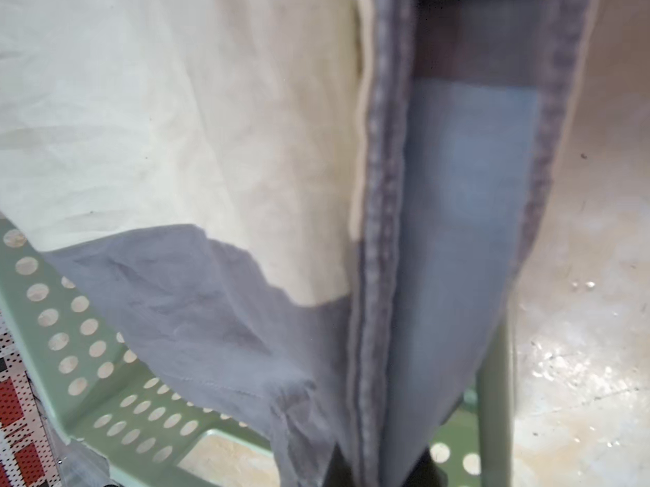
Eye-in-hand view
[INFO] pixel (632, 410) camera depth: 12 centimeters
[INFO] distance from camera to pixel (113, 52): 11 centimeters
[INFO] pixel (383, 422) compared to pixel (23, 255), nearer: Pixel (383, 422)
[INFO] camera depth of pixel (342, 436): 7 centimeters
